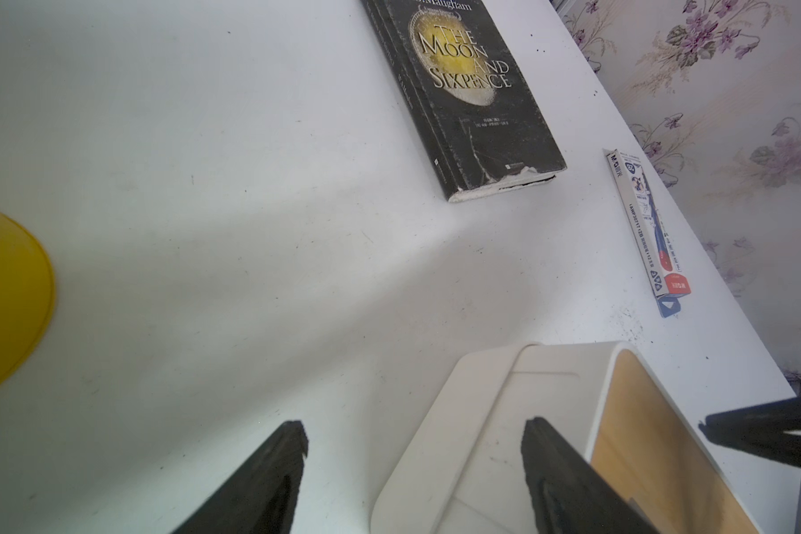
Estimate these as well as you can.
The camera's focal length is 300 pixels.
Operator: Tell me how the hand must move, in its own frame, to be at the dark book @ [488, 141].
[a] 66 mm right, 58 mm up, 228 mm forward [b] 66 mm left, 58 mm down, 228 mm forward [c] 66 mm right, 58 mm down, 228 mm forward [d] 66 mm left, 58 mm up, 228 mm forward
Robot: a
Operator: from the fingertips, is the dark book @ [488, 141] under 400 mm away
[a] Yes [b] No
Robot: a
